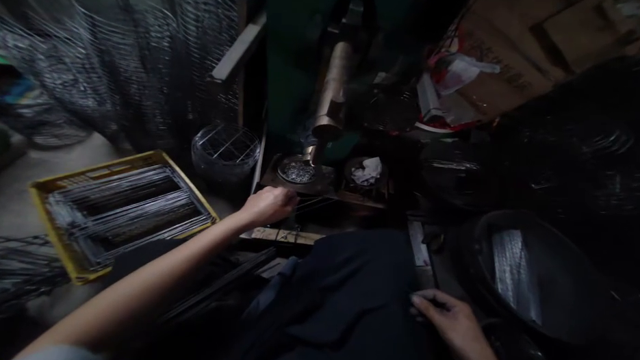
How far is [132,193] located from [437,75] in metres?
1.258

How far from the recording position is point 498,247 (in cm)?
67.3

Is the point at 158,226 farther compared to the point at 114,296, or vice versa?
the point at 158,226

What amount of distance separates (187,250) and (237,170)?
58.9 cm

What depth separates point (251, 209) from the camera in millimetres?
354

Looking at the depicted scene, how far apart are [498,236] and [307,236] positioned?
25.95 inches

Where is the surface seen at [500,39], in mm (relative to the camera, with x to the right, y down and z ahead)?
(660, -682, 715)

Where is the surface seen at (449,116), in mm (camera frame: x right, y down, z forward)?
(478, -310, 749)

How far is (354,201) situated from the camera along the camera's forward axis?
0.873 meters

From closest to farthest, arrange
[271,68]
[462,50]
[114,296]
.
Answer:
[114,296] < [271,68] < [462,50]

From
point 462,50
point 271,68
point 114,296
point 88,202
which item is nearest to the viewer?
point 114,296

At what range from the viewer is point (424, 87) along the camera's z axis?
0.406 metres

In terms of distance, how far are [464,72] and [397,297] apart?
0.699 metres

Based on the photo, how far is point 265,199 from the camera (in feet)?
1.198

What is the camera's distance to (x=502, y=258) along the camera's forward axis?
65.4 cm

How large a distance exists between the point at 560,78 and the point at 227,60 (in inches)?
44.03

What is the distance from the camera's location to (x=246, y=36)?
0.396m

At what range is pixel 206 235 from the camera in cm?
31.4

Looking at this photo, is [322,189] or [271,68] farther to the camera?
[322,189]

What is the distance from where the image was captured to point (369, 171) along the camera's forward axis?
883 mm

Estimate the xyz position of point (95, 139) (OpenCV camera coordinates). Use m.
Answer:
(-1.052, -0.253, 1.054)

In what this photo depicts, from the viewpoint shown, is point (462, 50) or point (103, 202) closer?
point (462, 50)

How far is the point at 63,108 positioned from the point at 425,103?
1333 mm
